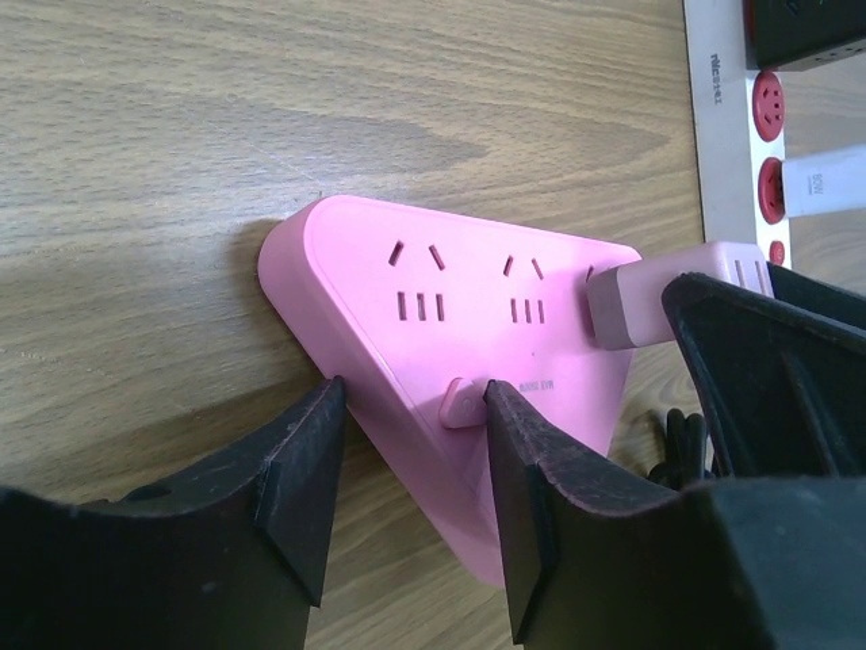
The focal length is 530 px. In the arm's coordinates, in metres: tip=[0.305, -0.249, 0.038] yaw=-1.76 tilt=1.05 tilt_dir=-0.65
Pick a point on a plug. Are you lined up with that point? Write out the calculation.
Plug: at (629, 318)
Spot straight below the gripper: (416, 390)
Error right in the image ≈ 0.064 m
Error up in the image ≈ 0.019 m
Image right, in the arm's axes = (cos(yaw), sin(yaw)) = (cos(-1.76), sin(-1.76)) = (-0.188, -0.982)
Image up, in the arm's axes = (-sin(yaw), cos(yaw)) = (0.982, -0.188)
Move = error right × image right + error up × image up = 0.064 × (-0.188, -0.982) + 0.019 × (0.982, -0.188) = (0.007, -0.066) m
New position = tip + move = (0.305, -0.249) + (0.007, -0.066) = (0.312, -0.315) m
Length of the move = √(0.007² + (-0.066)²) = 0.066 m
Lined up (within 0.02 m)? 0.066 ≥ 0.02, so no
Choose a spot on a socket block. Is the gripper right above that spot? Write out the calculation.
Socket block: at (422, 305)
Spot straight below the gripper: (416, 390)
Error right in the image ≈ -0.003 m
Error up in the image ≈ 0.023 m
Image right, in the arm's axes = (cos(yaw), sin(yaw)) = (cos(-1.76), sin(-1.76)) = (-0.188, -0.982)
Image up, in the arm's axes = (-sin(yaw), cos(yaw)) = (0.982, -0.188)
Move = error right × image right + error up × image up = -0.003 × (-0.188, -0.982) + 0.023 × (0.982, -0.188) = (0.023, -0.001) m
New position = tip + move = (0.305, -0.249) + (0.023, -0.001) = (0.328, -0.250) m
Length of the move = √(0.023² + (-0.001)²) = 0.023 m
Lined up (within 0.02 m)? 0.023 ≥ 0.02, so no
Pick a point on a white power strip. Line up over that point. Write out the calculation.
White power strip: at (732, 148)
Spot straight below the gripper: (416, 390)
Error right in the image ≈ 0.211 m
Error up in the image ≈ 0.113 m
Image right, in the arm's axes = (cos(yaw), sin(yaw)) = (cos(-1.76), sin(-1.76)) = (-0.188, -0.982)
Image up, in the arm's axes = (-sin(yaw), cos(yaw)) = (0.982, -0.188)
Move = error right × image right + error up × image up = 0.211 × (-0.188, -0.982) + 0.113 × (0.982, -0.188) = (0.071, -0.228) m
New position = tip + move = (0.305, -0.249) + (0.071, -0.228) = (0.376, -0.477) m
Length of the move = √(0.071² + (-0.228)²) = 0.239 m
Lined up before the move (within 0.02 m)? 0.239 ≥ 0.02, so no
